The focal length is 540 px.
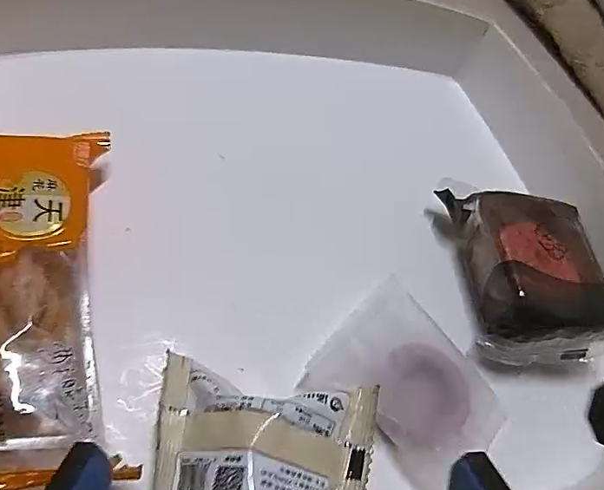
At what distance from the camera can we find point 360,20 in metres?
0.269

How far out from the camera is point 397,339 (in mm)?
205

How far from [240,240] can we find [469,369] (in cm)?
10.1

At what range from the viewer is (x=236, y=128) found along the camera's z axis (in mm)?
235

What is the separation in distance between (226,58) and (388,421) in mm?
185

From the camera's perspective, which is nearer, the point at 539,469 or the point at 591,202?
the point at 539,469

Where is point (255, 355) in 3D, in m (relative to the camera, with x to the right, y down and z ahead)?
(-0.016, 0.038, 0.185)

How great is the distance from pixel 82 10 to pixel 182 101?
0.064 metres

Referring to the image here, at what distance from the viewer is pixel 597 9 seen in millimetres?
430

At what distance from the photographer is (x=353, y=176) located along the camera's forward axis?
24.3 cm

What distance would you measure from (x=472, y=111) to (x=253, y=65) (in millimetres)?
132

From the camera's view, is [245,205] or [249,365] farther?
[245,205]

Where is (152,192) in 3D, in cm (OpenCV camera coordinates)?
(-5.8, -2.1, 20.5)

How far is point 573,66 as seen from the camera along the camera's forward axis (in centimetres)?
45.2

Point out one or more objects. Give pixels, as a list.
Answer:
- cream wrapper [259,473]
- dark cake pack [533,264]
- purple ring sweet [416,382]
- orange snack pack [21,282]

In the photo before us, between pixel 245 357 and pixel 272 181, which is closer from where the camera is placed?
pixel 245 357

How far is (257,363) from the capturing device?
0.602ft

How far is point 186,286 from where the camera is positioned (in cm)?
18.9
